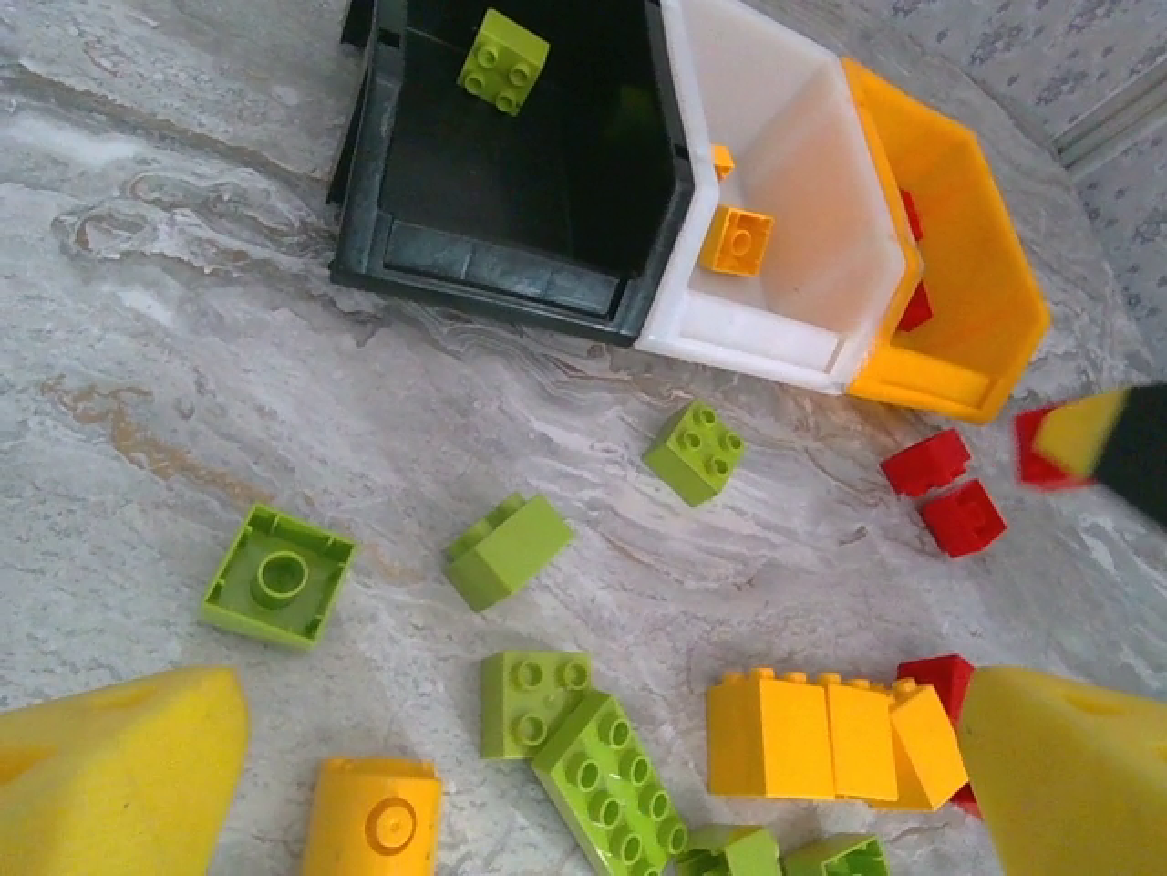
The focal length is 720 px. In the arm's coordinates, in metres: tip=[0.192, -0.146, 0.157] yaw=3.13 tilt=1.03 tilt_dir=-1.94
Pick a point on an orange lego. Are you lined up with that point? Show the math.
Orange lego: pixel (374, 822)
Spot straight below the gripper: (368, 761)
Gap right in the image ~ 0.002 m
Gap up in the image ~ -0.014 m
Image right, in the arm's axes = (cos(yaw), sin(yaw)) = (cos(3.13), sin(3.13)) = (-1.000, 0.012)
Image up, in the arm's axes = (-sin(yaw), cos(yaw)) = (-0.012, -1.000)
Move = gap right * image right + gap up * image up = 0.002 * (-1.000, 0.012) + (-0.014) * (-0.012, -1.000) = (-0.002, 0.014) m
Goal = tip + move = (0.192, -0.146) + (-0.002, 0.014) = (0.190, -0.132) m
Length of the move = sqrt((-0.002)**2 + 0.014**2) = 0.014 m
Lined up (within 0.02 m)? 0.014 < 0.02, so yes
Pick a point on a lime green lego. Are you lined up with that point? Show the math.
Lime green lego: pixel (274, 592)
Spot straight below the gripper: (368, 761)
Gap right in the image ~ -0.032 m
Gap up in the image ~ 0.044 m
Image right, in the arm's axes = (cos(yaw), sin(yaw)) = (cos(3.13), sin(3.13)) = (-1.000, 0.012)
Image up, in the arm's axes = (-sin(yaw), cos(yaw)) = (-0.012, -1.000)
Move = gap right * image right + gap up * image up = -0.032 * (-1.000, 0.012) + 0.044 * (-0.012, -1.000) = (0.031, -0.044) m
Goal = tip + move = (0.192, -0.146) + (0.031, -0.044) = (0.223, -0.190) m
Length of the move = sqrt(0.031**2 + (-0.044)**2) = 0.054 m
Lined up (within 0.02 m)? 0.054 >= 0.02, so no
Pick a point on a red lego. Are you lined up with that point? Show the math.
Red lego: pixel (930, 464)
Spot straight below the gripper: (368, 761)
Gap right in the image ~ 0.262 m
Gap up in the image ~ 0.146 m
Image right, in the arm's axes = (cos(yaw), sin(yaw)) = (cos(3.13), sin(3.13)) = (-1.000, 0.012)
Image up, in the arm's axes = (-sin(yaw), cos(yaw)) = (-0.012, -1.000)
Move = gap right * image right + gap up * image up = 0.262 * (-1.000, 0.012) + 0.146 * (-0.012, -1.000) = (-0.264, -0.143) m
Goal = tip + move = (0.192, -0.146) + (-0.264, -0.143) = (-0.072, -0.289) m
Length of the move = sqrt((-0.264)**2 + (-0.143)**2) = 0.300 m
Lined up (within 0.02 m)? 0.300 >= 0.02, so no
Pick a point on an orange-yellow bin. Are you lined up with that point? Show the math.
Orange-yellow bin: pixel (958, 365)
Spot straight below the gripper: (368, 761)
Gap right in the image ~ 0.309 m
Gap up in the image ~ 0.222 m
Image right, in the arm's axes = (cos(yaw), sin(yaw)) = (cos(3.13), sin(3.13)) = (-1.000, 0.012)
Image up, in the arm's axes = (-sin(yaw), cos(yaw)) = (-0.012, -1.000)
Move = gap right * image right + gap up * image up = 0.309 * (-1.000, 0.012) + 0.222 * (-0.012, -1.000) = (-0.312, -0.218) m
Goal = tip + move = (0.192, -0.146) + (-0.312, -0.218) = (-0.120, -0.364) m
Length of the move = sqrt((-0.312)**2 + (-0.218)**2) = 0.381 m
Lined up (within 0.02 m)? 0.381 >= 0.02, so no
